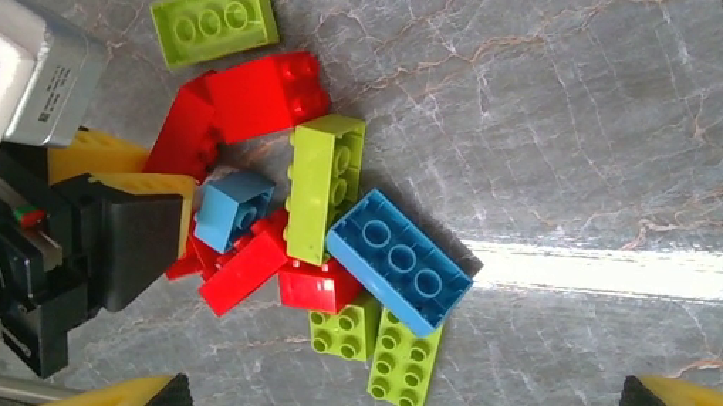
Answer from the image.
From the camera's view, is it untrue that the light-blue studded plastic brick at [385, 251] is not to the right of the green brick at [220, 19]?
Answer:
Yes.
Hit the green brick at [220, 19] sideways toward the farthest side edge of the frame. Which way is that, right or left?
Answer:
Right.
